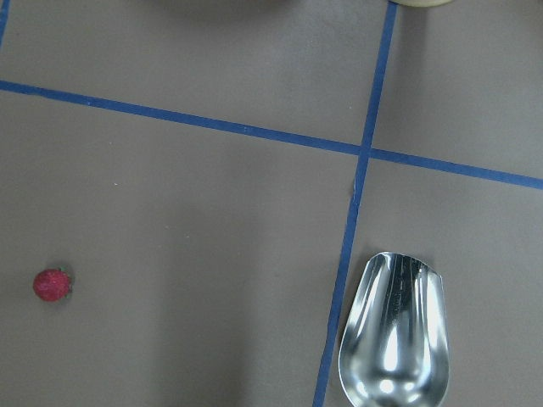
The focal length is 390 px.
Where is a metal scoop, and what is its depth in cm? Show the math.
Location: (394, 348)
Endpoints: (345, 329), (445, 329)
Span in pixels = 445 - 345 = 100 px
Real span ~ 9.3 cm
Depth = focal length * real span / span in pixels = 390 * 9.3 / 100 = 36.3 cm
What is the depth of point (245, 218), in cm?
39.5
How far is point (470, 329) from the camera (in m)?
0.38
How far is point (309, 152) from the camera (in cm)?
39.7
